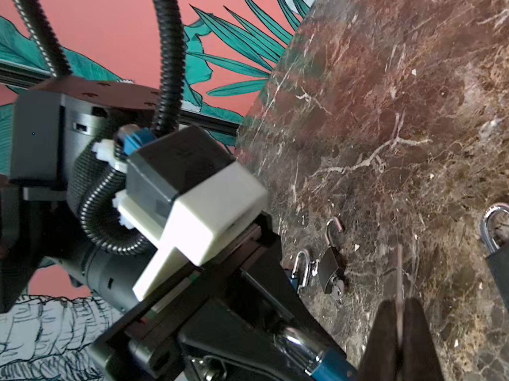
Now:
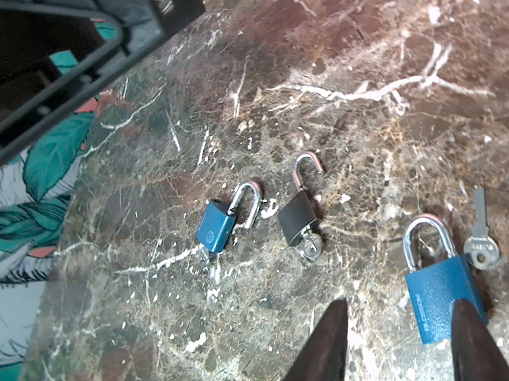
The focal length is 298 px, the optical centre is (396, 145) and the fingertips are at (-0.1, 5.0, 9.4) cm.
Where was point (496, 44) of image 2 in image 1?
[429, 102]
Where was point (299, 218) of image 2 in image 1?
[327, 269]
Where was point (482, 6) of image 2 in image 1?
[418, 77]
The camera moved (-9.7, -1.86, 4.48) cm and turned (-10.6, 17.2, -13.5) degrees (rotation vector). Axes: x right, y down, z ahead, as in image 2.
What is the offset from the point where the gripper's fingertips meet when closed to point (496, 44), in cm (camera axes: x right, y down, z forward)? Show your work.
Same point in image 1: (429, 102)
Lens distortion: small
Without the rotation = (429, 102) rotated by (10.6, -17.2, 13.5) degrees = (355, 42)
Shift in x = 355 - 496 = -141 px
Pixels from centre = 355 - 396 = -41 px
Depth = (focal length · move right - pixels from centre · move ahead) / shift = (298 · (-9.7) - (-41) · 4.48) / (-141) = (-2890.6 - (-183.68)) / (-141) = -2706.92 / (-141) = 19.2 cm
Right of the camera ≈ 6.5 cm
Down from the camera ≈ -6.1 cm
Offset = (right, down, depth) - fingertips = (6.5, -6.1, 19.2) - (-0.1, 5.0, 9.4) = (6.6, -11.1, 9.8) cm
Between the fingers? no
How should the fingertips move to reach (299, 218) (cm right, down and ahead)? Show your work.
Same point in image 1: (327, 269)
Lens distortion: small
Without the rotation = (327, 269) rotated by (10.6, -17.2, 13.5) degrees = (206, 189)
Shift in x = 206 - 299 = -93 px
Pixels from centre = 206 - 396 = -190 px
Depth = (focal length · move right - pixels from centre · move ahead) / shift = (298 · (-9.7) - (-190) · 4.48) / (-93) = (-2890.6 - (-851.2)) / (-93) = -2039.4 / (-93) = 21.9 cm
Right of the camera ≈ -7.2 cm
Down from the camera ≈ 5.1 cm
Offset = (right, down, depth) - fingertips = (-7.2, 5.1, 21.9) - (-0.1, 5.0, 9.4) = (-7.1, 0.1, 12.5) cm
Between the fingers? no
